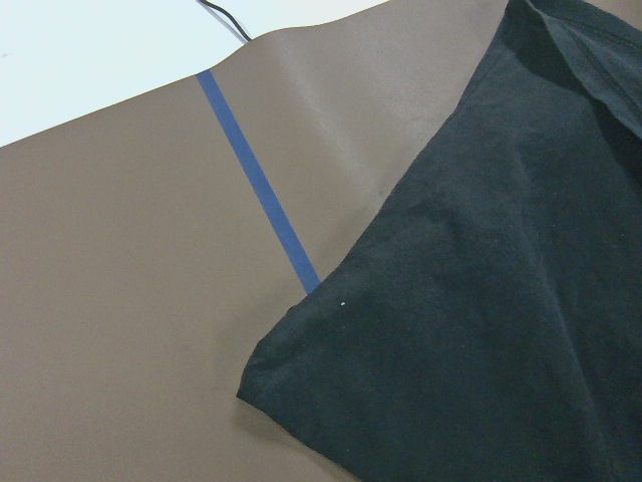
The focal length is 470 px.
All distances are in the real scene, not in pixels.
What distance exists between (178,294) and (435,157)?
0.576 ft

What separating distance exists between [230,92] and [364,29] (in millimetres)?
107

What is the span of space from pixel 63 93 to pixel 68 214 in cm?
20.3

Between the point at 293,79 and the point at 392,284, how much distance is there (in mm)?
155

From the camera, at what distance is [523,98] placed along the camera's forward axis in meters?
0.311

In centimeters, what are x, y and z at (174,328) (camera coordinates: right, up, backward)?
(-8.0, -4.6, -25.3)

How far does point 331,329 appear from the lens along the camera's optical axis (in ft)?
0.814

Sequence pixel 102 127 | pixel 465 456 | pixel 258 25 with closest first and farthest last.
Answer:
1. pixel 465 456
2. pixel 102 127
3. pixel 258 25

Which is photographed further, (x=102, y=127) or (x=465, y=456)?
(x=102, y=127)

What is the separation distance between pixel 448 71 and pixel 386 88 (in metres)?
0.046

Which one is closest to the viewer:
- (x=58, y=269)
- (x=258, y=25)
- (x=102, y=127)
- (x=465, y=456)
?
(x=465, y=456)

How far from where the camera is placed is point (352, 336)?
9.74 inches

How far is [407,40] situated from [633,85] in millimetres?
149

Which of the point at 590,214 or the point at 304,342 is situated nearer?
the point at 304,342

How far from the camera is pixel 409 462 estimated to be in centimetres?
23.0

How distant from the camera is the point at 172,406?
0.785ft

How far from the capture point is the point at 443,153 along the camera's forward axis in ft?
0.965

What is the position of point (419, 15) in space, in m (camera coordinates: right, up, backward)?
(0.071, 0.164, -0.336)

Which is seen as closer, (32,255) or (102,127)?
(32,255)

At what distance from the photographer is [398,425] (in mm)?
236

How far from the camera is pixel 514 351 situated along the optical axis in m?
0.248

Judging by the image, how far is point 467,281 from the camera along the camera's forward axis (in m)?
0.259

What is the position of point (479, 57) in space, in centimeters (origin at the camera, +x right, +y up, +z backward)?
(11.0, 13.0, -32.5)
